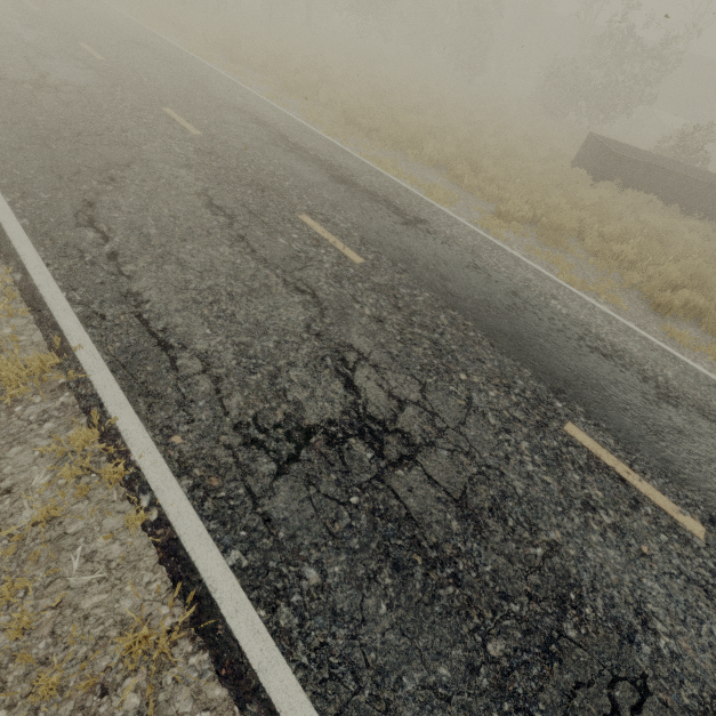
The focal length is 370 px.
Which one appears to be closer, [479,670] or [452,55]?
[479,670]

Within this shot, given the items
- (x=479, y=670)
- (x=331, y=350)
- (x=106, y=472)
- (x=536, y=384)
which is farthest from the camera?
(x=536, y=384)

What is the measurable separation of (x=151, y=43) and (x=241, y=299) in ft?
44.1

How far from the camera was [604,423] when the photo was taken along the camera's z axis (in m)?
4.36

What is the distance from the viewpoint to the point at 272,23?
21339 mm

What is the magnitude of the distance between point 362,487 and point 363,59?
23.3 m

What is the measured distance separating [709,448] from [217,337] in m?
6.01

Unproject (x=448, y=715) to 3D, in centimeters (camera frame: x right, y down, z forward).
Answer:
(56, 222, 227)

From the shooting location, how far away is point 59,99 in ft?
23.5

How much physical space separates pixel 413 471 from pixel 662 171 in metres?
15.4

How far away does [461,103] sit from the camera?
17.4 metres

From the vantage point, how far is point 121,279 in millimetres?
4221

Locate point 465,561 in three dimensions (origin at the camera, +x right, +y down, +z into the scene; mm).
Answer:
(851, 1615, 2907)

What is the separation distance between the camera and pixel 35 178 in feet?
17.1

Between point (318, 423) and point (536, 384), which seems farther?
point (536, 384)

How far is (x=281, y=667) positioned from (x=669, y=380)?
6.18 m

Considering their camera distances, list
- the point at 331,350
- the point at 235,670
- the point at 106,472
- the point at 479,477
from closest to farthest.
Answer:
the point at 235,670
the point at 106,472
the point at 479,477
the point at 331,350

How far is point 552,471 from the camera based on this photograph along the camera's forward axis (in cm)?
368

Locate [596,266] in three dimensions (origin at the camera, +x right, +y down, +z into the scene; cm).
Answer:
(546, -209, 842)

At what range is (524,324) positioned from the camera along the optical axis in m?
5.46

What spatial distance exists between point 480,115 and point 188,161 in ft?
48.5

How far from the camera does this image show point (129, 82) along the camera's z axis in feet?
28.5

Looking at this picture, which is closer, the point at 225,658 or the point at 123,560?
the point at 225,658
